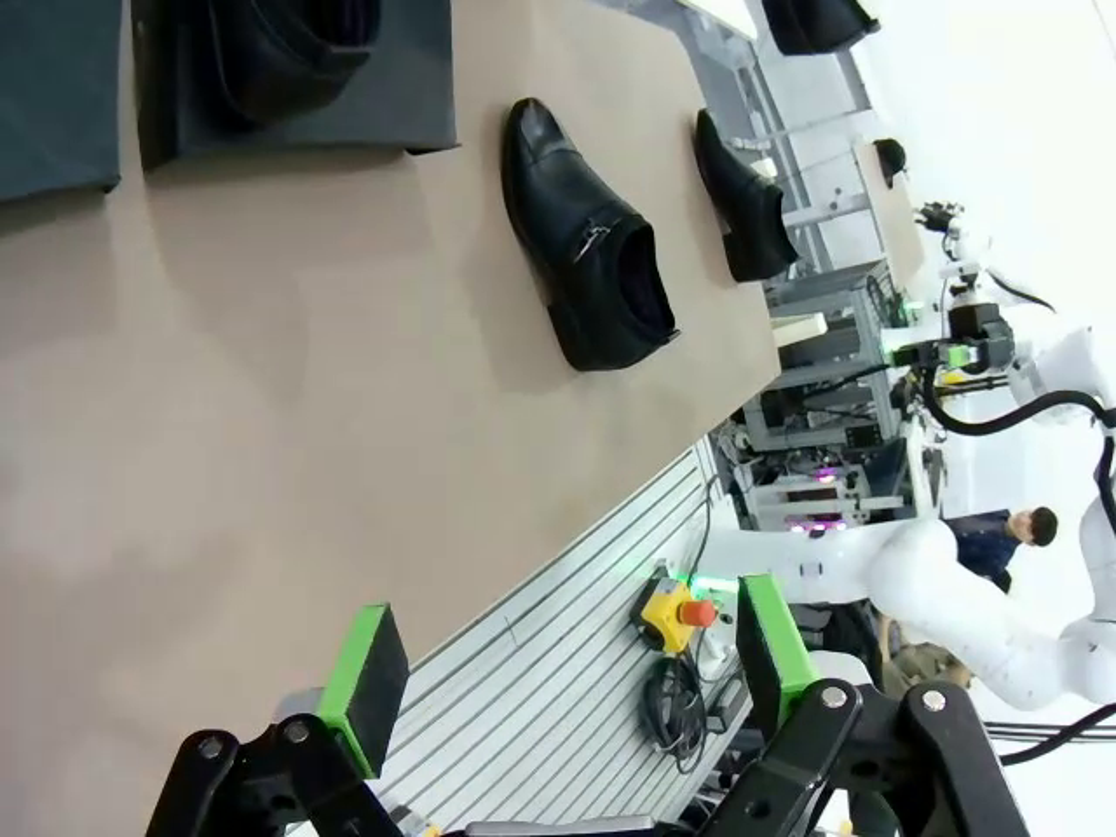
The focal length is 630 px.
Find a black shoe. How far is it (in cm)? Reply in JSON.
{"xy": [590, 244], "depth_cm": 52.5}
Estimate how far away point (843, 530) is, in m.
0.841
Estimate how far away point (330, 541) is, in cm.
39.3
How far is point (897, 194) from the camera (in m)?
2.214
